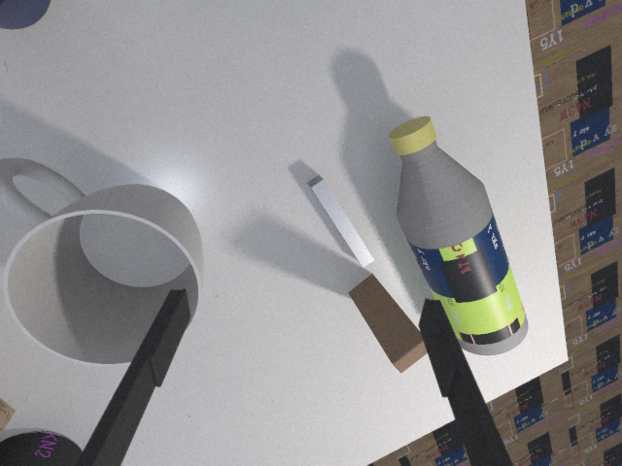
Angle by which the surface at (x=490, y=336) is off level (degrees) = 24°
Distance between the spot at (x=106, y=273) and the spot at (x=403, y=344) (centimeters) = 22.4 centimetres
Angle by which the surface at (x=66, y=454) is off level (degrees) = 90°
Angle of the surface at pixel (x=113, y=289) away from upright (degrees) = 10°
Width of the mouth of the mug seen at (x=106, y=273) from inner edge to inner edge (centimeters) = 9.2 centimetres
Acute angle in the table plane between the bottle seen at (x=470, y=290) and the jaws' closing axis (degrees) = 59°
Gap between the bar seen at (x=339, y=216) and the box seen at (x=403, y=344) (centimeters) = 2.1 centimetres
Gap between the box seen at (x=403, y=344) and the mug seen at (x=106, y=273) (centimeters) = 13.1 centimetres
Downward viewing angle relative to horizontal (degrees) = 65°
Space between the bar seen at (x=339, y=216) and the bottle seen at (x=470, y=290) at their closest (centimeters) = 3.2 centimetres
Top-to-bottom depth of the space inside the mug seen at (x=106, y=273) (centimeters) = 8.0 centimetres
